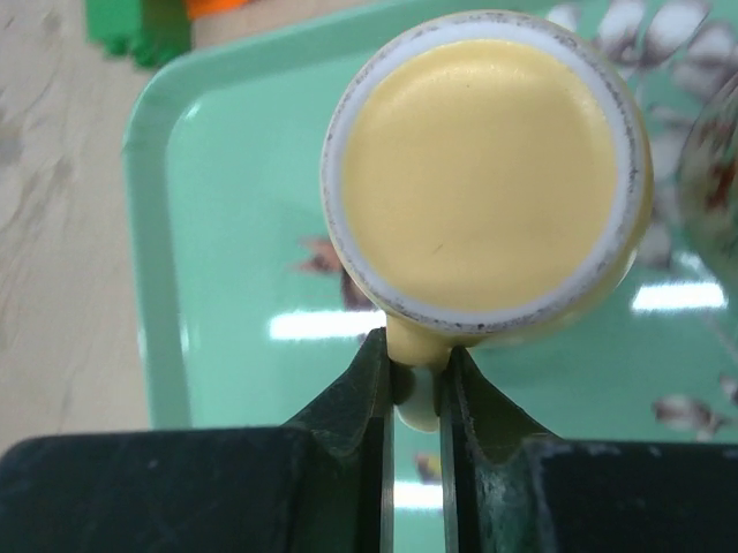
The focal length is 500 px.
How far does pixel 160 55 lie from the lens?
24.8 cm

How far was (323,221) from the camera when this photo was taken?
22.6cm

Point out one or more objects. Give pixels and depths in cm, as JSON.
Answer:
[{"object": "yellow mug", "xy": [486, 173], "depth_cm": 8.6}, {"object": "green tray", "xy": [226, 230], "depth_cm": 24.8}]

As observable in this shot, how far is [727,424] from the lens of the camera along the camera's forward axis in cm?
16.2

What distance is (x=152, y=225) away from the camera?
257 millimetres

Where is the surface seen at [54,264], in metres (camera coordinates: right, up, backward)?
(-0.177, 0.007, -0.302)

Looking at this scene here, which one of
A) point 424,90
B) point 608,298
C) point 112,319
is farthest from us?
point 112,319

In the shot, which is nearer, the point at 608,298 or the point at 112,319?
the point at 608,298

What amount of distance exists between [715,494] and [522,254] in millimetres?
58

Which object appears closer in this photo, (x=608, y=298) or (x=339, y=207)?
(x=339, y=207)

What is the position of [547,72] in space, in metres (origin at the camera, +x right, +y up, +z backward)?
(0.031, 0.035, -0.083)

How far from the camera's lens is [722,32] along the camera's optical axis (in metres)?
0.159

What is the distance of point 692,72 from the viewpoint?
16.3cm

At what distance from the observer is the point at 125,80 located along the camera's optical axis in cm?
27.5

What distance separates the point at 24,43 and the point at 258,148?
0.172 meters

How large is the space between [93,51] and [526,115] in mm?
279

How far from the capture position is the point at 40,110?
301 millimetres

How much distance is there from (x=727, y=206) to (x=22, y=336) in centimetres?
36.0
